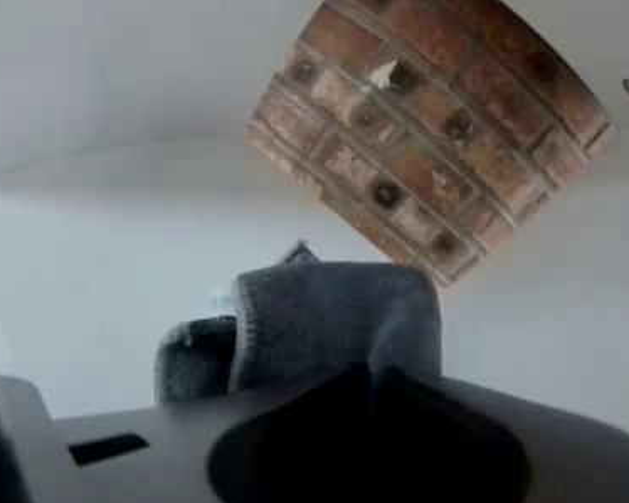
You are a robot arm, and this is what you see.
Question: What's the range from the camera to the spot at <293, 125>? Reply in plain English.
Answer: The spot at <293, 125> appears at a camera distance of 12.1 inches.

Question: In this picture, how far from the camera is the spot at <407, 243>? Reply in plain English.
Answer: Relative to the camera, the spot at <407, 243> sits at a depth of 12.3 inches.

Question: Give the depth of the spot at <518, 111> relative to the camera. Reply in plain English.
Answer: The distance between the lens and the spot at <518, 111> is 7.4 inches.

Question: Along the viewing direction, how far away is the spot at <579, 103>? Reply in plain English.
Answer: The range from the camera to the spot at <579, 103> is 5.9 inches.

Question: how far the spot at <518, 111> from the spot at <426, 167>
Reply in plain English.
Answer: As the crow flies, the spot at <518, 111> to the spot at <426, 167> is 4.8 inches.

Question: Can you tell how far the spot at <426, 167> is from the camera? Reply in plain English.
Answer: The spot at <426, 167> lies at roughly 10.3 inches from the camera.

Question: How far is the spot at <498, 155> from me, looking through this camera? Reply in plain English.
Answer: In camera coordinates, the spot at <498, 155> has a depth of 8.6 inches.

